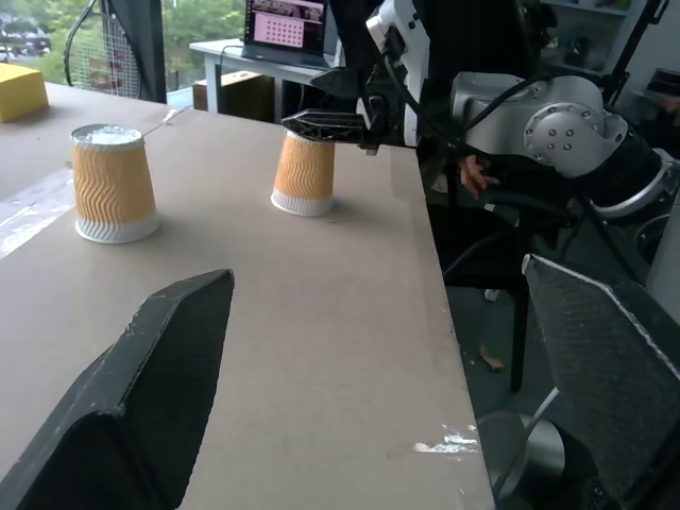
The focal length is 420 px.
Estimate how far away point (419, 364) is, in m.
0.29
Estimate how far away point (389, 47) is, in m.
0.29
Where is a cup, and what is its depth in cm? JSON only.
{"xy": [114, 191], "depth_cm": 33.6}
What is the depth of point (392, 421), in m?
0.25
